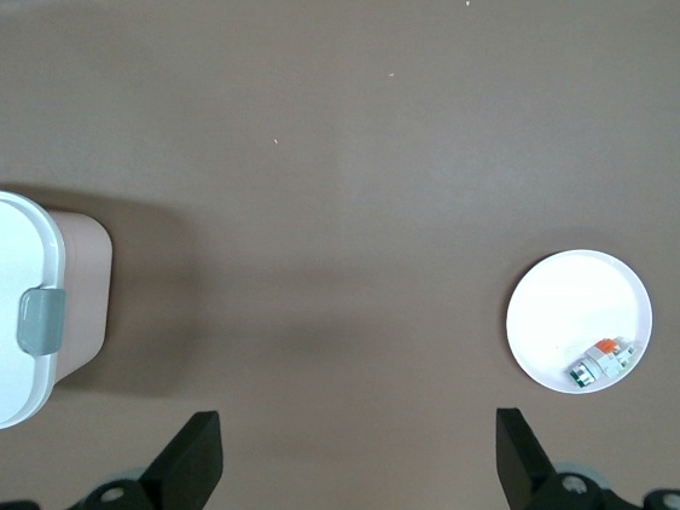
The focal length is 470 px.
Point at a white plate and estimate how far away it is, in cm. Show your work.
Pixel: (577, 297)
Edge pixels: (506, 322), (651, 322)
Apparent span = 651 - 506 = 145 px
Physical span ≈ 18.6 cm
Distance = focal length · physical span / apparent span = 470 · 18.6 / 145 = 60.3 cm
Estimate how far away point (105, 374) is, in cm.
61.1
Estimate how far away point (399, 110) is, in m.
0.586
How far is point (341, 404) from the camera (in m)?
0.614
